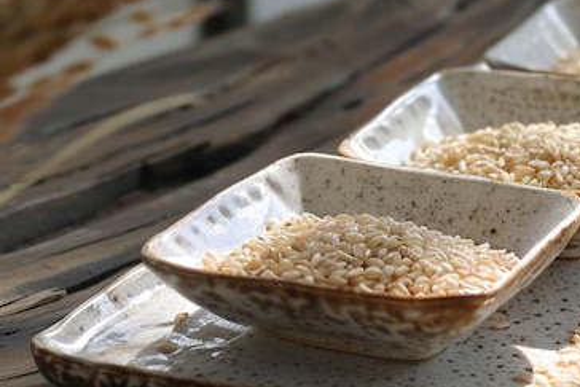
Tell me the distance from the viewpoint to the white speckled tray near x=536, y=322.
64.6 centimetres.
How far into the scene is the brown-rimmed bowl near x=362, y=195, counting from the camera?
66.0 centimetres.
Judging from the image, how far is the surface at x=329, y=341 from the brown-rimmed bowl near x=362, y=195?
5.8 centimetres.
